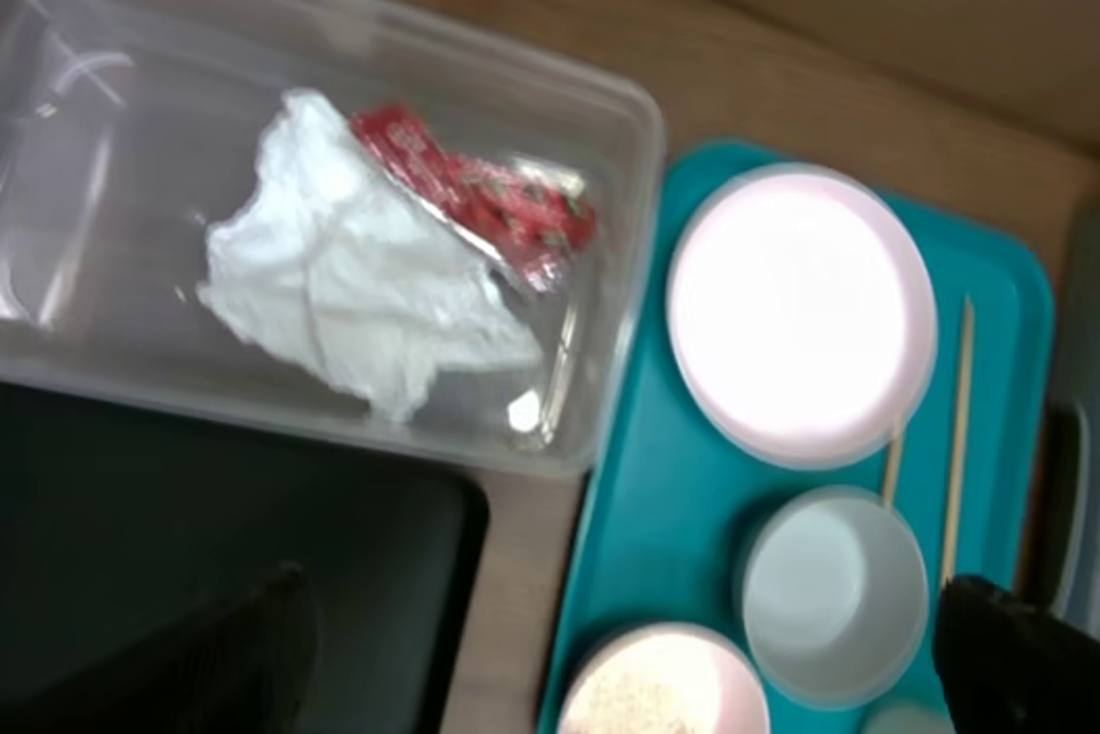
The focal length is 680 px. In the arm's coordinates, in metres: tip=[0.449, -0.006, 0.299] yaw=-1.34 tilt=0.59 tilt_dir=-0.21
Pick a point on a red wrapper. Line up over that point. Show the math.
Red wrapper: at (533, 217)
Spot straight below the gripper: (490, 468)
Offset right in the image ~ 0.023 m
Offset up in the image ~ 0.133 m
Image right, in the arm's axes = (cos(yaw), sin(yaw)) = (cos(-1.34), sin(-1.34)) = (0.229, -0.973)
Image up, in the arm's axes = (-sin(yaw), cos(yaw)) = (0.973, 0.229)
Move = offset right * image right + offset up * image up = 0.023 * (0.229, -0.973) + 0.133 * (0.973, 0.229) = (0.135, 0.008) m
Target = tip + move = (0.449, -0.006) + (0.135, 0.008) = (0.584, 0.002) m
Length of the move = sqrt(0.135**2 + 0.008**2) = 0.135 m
Lined up to begin with (within 0.02 m)? 0.135 >= 0.02, so no
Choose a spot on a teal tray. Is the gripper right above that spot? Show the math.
Teal tray: at (681, 487)
Spot straight below the gripper: (490, 468)
Offset right in the image ~ 0.122 m
Offset up in the image ~ -0.019 m
Image right, in the arm's axes = (cos(yaw), sin(yaw)) = (cos(-1.34), sin(-1.34)) = (0.229, -0.973)
Image up, in the arm's axes = (-sin(yaw), cos(yaw)) = (0.973, 0.229)
Move = offset right * image right + offset up * image up = 0.122 * (0.229, -0.973) + (-0.019) * (0.973, 0.229) = (0.009, -0.123) m
Target = tip + move = (0.449, -0.006) + (0.009, -0.123) = (0.458, -0.129) m
Length of the move = sqrt(0.009**2 + (-0.123)**2) = 0.123 m
Lined up (within 0.02 m)? 0.123 >= 0.02, so no
